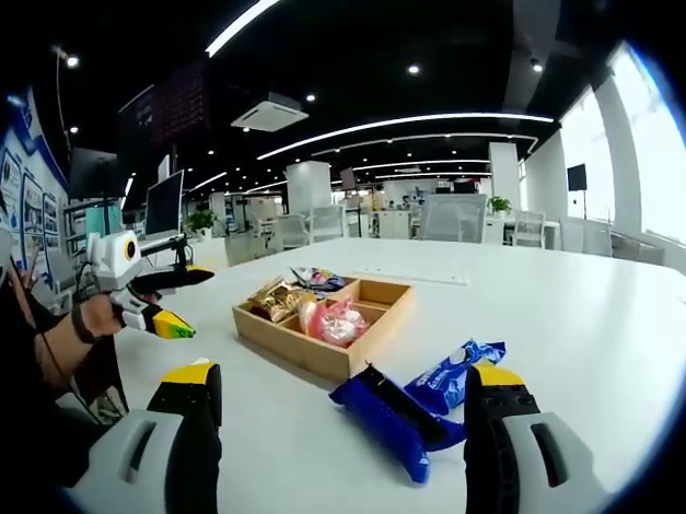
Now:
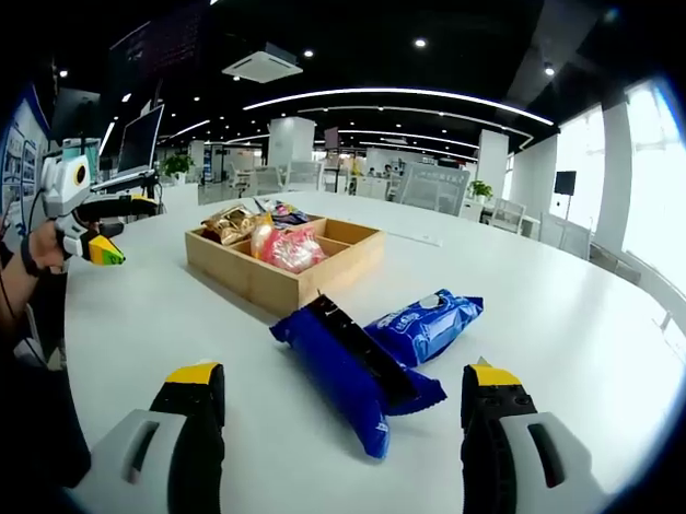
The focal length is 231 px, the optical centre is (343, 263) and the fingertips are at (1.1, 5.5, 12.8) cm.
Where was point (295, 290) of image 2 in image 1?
[346, 362]
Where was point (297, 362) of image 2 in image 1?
[353, 419]
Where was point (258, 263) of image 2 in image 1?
[310, 339]
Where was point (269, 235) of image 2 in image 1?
[315, 312]
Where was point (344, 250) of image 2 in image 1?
[382, 316]
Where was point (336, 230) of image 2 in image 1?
[370, 290]
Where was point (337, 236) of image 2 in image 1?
[372, 296]
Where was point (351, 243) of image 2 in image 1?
[387, 305]
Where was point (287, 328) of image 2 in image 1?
[342, 393]
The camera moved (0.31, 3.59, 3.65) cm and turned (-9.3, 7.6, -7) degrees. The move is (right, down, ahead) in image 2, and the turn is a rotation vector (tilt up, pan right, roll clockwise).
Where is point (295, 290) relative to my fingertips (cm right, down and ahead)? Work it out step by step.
In image 1: (346, 362)
Lens distortion: too large to triangulate
Depth by eye ~ 17.5 cm
Right of the camera = (x - centre x) * depth / focal length = (295 - 343) * 17.5 / 231 = -3.6 cm
Down from the camera = (y - centre y) * depth / focal length = (290 - 263) * 17.5 / 231 = 2.0 cm
From the fingertips = (right, down, depth) - fingertips = (-3.6, 2.0, 17.5) - (1.1, 5.5, 12.8) = (-4.7, -3.5, 4.7) cm
Between the fingers? no
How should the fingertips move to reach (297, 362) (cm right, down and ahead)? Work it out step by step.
In image 1: (353, 419)
Lens distortion: too large to triangulate
Depth by eye ~ 15.1 cm
Right of the camera ~ -3.3 cm
Down from the camera ~ 7.0 cm
From the fingertips = (right, down, depth) - fingertips = (-3.3, 7.0, 15.1) - (1.1, 5.5, 12.8) = (-4.4, 1.5, 2.3) cm
Between the fingers? no
